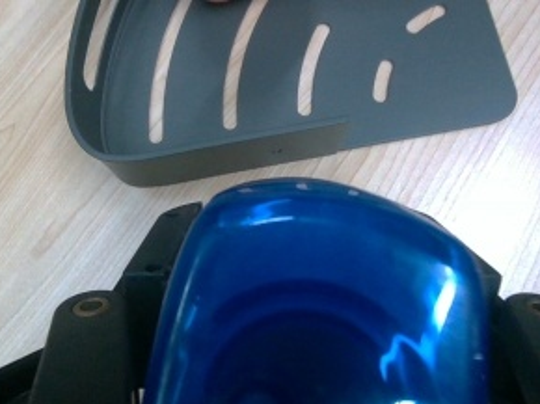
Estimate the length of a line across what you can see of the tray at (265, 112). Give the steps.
True size ~ 22.5 cm
Edges: (66, 93), (514, 93)
Apparent size = 514 - 66 = 448 px
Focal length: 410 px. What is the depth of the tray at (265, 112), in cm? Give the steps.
Distance = focal length * true size / apparent size = 410 * 22.5 / 448 = 20.6 cm
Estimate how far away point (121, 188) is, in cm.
21.4
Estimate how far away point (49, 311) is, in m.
0.205
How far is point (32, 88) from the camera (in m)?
0.227
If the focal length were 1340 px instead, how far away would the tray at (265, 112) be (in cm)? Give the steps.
Distance = focal length * true size / apparent size = 1340 * 22.5 / 448 = 67.3 cm
